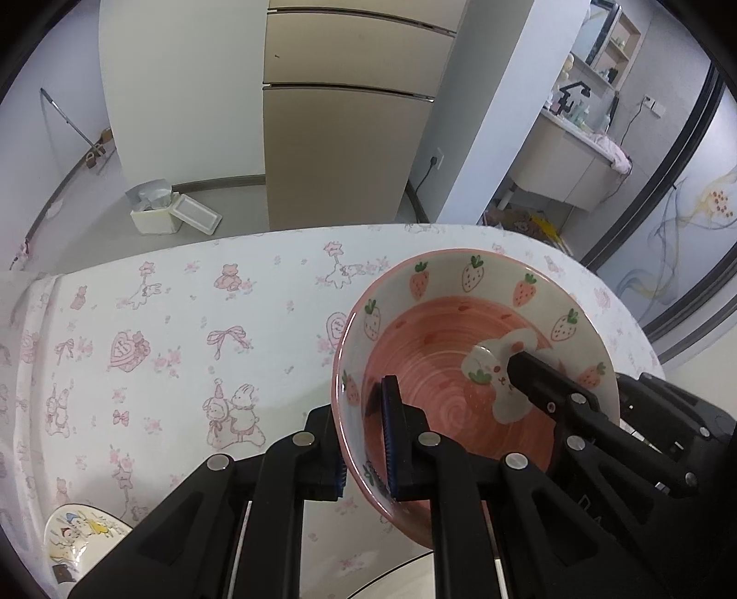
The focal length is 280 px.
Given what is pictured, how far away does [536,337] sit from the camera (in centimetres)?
12.6

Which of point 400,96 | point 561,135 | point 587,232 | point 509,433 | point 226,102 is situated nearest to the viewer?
point 509,433

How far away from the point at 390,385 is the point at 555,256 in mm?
377

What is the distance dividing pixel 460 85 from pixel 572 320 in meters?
1.278

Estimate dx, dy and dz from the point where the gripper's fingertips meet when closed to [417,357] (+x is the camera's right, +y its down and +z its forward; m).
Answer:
(0.026, -0.010, 0.012)

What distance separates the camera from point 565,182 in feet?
3.554

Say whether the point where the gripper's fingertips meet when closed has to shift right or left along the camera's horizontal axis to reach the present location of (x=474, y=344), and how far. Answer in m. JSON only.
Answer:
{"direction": "right", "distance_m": 0.058}

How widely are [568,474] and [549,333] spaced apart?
0.075 m

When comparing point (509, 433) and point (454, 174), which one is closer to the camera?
point (509, 433)

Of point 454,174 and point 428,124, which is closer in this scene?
point 454,174

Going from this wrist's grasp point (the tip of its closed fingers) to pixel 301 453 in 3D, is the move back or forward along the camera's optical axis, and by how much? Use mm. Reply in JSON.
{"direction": "back", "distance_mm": 60}

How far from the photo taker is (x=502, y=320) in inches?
5.30

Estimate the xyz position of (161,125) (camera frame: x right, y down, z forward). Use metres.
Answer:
(-1.005, -0.899, 0.872)

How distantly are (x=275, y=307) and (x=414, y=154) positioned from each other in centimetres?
87.0

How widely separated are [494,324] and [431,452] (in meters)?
0.089

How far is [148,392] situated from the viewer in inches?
6.37

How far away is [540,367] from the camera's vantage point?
113mm

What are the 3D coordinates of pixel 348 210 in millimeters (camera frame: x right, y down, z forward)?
(-78, -387, 1055)

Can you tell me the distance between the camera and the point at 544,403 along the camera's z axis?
10.5cm

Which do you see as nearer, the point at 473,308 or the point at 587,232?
the point at 473,308

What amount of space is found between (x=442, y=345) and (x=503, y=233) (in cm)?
27.2

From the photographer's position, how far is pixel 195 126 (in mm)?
960

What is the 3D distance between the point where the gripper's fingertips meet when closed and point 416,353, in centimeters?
3.0

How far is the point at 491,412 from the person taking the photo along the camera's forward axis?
5.47 inches

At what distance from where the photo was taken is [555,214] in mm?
1722

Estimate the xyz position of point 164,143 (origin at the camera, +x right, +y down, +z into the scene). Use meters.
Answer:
(-1.029, -0.844, 0.964)

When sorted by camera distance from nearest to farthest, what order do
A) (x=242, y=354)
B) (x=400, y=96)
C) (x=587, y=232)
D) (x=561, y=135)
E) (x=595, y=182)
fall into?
(x=242, y=354), (x=400, y=96), (x=561, y=135), (x=595, y=182), (x=587, y=232)
